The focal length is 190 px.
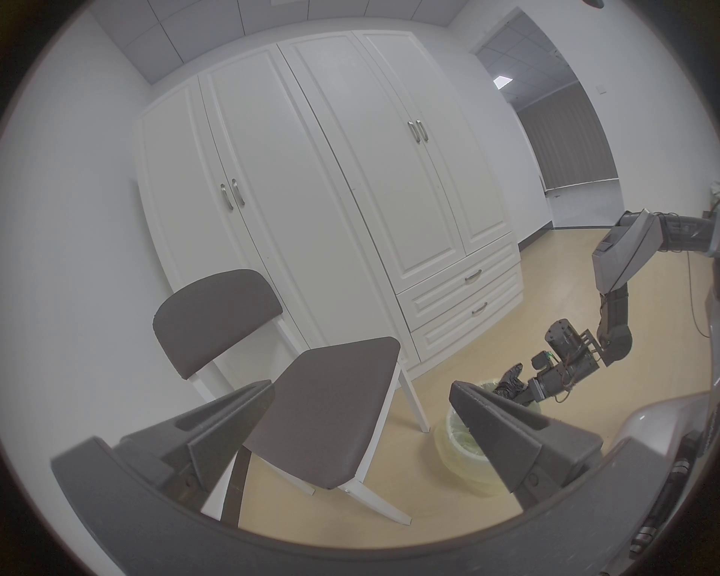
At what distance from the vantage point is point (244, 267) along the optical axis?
63.3 cm

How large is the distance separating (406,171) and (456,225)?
1.056ft

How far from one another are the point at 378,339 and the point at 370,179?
0.578 m

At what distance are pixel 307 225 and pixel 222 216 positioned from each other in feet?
1.042

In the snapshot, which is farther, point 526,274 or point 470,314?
point 526,274

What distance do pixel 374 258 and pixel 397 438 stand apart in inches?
27.54

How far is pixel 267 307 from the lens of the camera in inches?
23.79

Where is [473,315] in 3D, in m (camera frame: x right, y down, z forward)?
(0.575, 0.136, 0.894)

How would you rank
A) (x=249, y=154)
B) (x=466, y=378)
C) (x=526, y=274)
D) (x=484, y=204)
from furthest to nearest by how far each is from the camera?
(x=526, y=274) > (x=484, y=204) > (x=466, y=378) > (x=249, y=154)

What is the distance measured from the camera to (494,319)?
943 mm

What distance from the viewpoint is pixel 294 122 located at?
0.579 metres

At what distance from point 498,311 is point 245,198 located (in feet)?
4.317

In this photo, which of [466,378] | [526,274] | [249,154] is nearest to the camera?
[249,154]

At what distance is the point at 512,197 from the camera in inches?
58.28

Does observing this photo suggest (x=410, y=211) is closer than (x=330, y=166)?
No

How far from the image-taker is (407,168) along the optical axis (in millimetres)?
704

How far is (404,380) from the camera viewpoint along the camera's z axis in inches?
20.70

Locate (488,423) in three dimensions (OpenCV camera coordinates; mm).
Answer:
(50, 52, 56)

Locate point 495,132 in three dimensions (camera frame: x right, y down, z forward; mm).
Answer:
(1345, -1550, 1336)

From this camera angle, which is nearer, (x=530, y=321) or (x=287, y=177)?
(x=287, y=177)

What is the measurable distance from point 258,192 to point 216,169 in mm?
203

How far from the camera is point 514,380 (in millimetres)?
333

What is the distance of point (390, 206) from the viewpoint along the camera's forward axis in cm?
71.6
